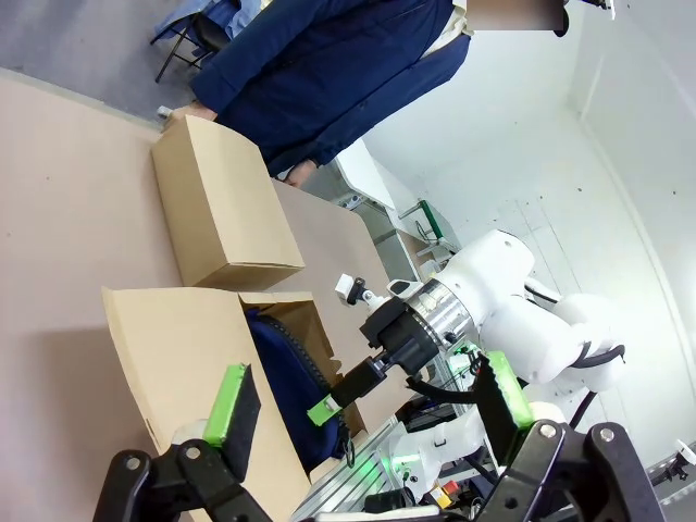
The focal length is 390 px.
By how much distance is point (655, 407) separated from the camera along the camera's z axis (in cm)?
257.0

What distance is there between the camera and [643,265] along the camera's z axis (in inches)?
108.98

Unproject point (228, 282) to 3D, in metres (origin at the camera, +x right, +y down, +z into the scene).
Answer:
(-0.166, 0.021, 0.534)

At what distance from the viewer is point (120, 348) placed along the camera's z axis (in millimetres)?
255

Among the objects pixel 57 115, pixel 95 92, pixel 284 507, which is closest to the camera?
pixel 284 507

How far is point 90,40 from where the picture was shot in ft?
4.668

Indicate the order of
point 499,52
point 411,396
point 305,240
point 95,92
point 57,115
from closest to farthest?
1. point 57,115
2. point 305,240
3. point 411,396
4. point 95,92
5. point 499,52

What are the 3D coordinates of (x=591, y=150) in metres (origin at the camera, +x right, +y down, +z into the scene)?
(2.267, -1.084, 3.086)

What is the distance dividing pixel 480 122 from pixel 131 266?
131.23 inches

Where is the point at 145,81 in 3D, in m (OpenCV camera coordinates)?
(-1.061, -0.972, 1.715)

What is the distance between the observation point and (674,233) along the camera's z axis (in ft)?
8.124

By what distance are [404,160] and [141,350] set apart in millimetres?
3292

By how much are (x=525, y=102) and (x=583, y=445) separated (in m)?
3.678

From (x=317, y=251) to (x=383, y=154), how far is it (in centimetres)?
247.9

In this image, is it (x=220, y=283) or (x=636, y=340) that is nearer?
(x=220, y=283)

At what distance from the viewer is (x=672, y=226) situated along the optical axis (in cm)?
247.8

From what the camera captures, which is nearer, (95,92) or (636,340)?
(95,92)

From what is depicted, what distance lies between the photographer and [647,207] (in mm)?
2732

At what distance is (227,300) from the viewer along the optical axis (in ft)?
1.383

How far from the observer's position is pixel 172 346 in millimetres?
311

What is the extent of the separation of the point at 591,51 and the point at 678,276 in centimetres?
207.8

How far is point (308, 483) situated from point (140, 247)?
349mm
